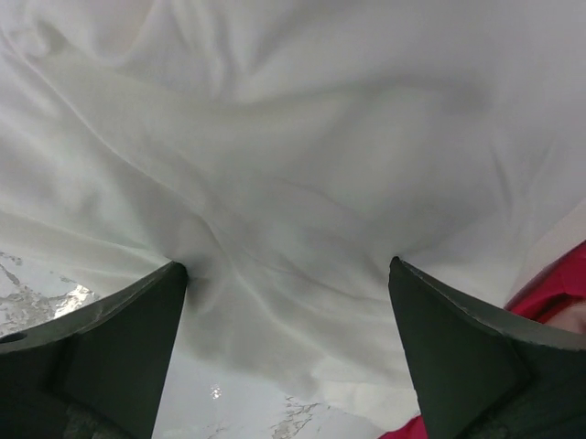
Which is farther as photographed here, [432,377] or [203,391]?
[203,391]

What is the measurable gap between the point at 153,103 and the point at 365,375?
0.172 metres

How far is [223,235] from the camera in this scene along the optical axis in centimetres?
14.6

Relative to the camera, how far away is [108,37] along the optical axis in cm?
10.2

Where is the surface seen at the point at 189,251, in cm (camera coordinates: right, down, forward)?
(-4.2, 1.3, 14.8)

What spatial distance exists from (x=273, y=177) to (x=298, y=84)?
3.4 centimetres

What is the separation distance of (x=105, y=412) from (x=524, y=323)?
102 mm

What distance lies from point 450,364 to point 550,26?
4.21 inches

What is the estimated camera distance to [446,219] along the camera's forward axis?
0.149 meters

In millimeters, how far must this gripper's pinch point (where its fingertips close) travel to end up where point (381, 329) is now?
70

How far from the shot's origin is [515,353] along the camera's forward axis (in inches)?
2.62

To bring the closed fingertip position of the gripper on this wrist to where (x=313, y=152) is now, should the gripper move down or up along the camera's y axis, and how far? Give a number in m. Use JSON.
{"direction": "up", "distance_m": 0.045}

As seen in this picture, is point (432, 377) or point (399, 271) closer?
point (432, 377)

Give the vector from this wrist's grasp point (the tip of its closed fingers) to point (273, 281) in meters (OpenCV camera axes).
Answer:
(-0.006, 0.007, 0.012)

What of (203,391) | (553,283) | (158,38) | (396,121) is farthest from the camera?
(203,391)

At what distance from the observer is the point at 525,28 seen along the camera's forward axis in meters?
0.110

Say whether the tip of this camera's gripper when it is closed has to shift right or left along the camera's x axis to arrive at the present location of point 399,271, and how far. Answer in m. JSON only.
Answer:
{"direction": "right", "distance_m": 0.044}

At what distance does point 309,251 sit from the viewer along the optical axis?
0.501 feet

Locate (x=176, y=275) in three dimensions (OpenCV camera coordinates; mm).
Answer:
(-44, 21, 136)

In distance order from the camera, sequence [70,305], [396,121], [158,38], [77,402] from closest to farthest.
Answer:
[77,402], [158,38], [396,121], [70,305]

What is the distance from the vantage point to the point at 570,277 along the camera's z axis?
17.1cm

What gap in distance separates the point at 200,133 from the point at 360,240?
3.07 inches

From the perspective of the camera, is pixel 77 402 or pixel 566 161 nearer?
pixel 77 402

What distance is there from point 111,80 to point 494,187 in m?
0.145

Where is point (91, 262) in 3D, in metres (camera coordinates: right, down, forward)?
(-0.082, 0.017, 0.145)

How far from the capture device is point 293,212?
141 millimetres

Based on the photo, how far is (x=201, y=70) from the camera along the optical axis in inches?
4.30
